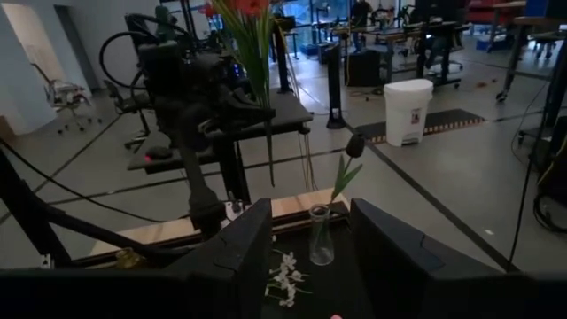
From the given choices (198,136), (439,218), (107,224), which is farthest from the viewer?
(107,224)

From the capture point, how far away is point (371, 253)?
0.274ft

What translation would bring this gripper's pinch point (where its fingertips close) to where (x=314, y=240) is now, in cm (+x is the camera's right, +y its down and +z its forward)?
(5.5, 16.6, 56.6)

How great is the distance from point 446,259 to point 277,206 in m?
0.84

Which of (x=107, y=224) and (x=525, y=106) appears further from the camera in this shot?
(x=525, y=106)

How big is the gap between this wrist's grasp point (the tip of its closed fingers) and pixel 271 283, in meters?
0.58

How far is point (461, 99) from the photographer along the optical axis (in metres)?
4.00

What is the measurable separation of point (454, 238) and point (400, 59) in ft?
13.07

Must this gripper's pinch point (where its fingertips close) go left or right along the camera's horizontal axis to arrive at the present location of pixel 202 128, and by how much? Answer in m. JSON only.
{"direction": "left", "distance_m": 0.131}

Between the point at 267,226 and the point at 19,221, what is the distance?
77.8 cm

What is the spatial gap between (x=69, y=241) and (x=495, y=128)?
412.2 centimetres

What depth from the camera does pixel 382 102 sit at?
433.0cm

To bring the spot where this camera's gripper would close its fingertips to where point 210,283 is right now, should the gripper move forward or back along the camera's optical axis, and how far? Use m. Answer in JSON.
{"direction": "back", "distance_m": 0.066}

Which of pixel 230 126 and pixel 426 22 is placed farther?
pixel 426 22

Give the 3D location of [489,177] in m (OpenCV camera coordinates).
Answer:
(1.676, 0.134, 2.364)

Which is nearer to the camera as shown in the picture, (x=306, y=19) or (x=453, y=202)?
(x=453, y=202)

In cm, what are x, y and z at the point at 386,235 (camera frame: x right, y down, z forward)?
(2.6, 1.9, 7.5)

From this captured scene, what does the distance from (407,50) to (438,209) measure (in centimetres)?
373.8

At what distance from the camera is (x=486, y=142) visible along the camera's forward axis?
2882 mm

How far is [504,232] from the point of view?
182.2 centimetres

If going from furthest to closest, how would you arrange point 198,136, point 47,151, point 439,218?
point 47,151, point 439,218, point 198,136

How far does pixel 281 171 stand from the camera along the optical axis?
282.0 centimetres

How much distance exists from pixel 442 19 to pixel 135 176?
14.975ft

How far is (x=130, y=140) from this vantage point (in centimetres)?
383.2

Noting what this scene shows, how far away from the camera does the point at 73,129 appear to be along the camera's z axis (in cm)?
474.3

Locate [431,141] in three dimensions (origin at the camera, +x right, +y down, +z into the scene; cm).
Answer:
(153.1, -21.2, 304.2)

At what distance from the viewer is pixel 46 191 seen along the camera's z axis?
296.3cm
